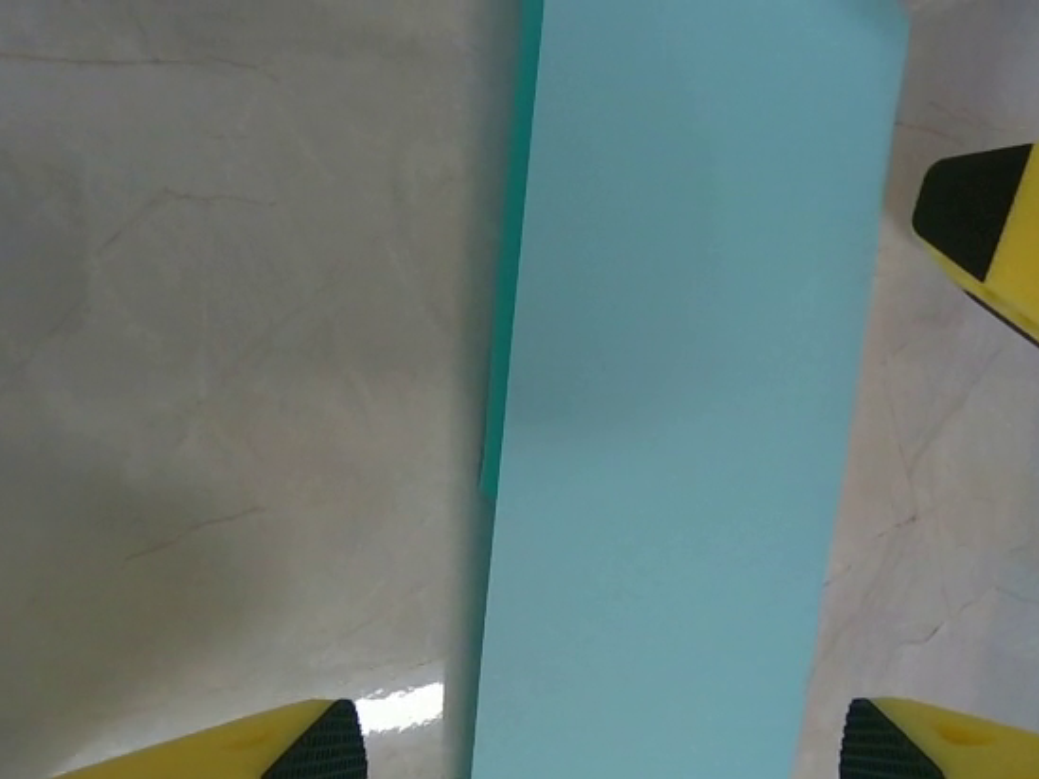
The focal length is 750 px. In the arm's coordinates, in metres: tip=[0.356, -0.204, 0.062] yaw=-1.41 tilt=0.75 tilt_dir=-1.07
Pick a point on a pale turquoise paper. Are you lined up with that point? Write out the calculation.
Pale turquoise paper: at (712, 133)
Spot straight below the gripper: (428, 625)
Error right in the picture ≈ 0.064 m
Error up in the picture ≈ 0.084 m
Picture right, in the arm's axes = (cos(yaw), sin(yaw)) = (cos(-1.41), sin(-1.41)) = (0.160, -0.987)
Picture up, in the arm's axes = (-sin(yaw), cos(yaw)) = (0.987, 0.160)
Move = error right · picture right + error up · picture up = 0.064 · (0.160, -0.987) + 0.084 · (0.987, 0.160) = (0.093, -0.050) m
Goal = tip + move = (0.356, -0.204) + (0.093, -0.050) = (0.449, -0.254) m
Length of the move = √(0.093² + (-0.050)²) = 0.106 m
Lined up (within 0.02 m)? 0.106 ≥ 0.02, so no
